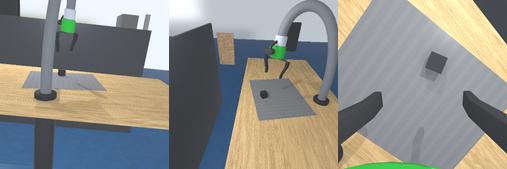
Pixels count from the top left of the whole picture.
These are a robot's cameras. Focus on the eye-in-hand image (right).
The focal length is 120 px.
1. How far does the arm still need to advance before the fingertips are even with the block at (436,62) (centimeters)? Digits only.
12.0
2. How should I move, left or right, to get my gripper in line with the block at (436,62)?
right
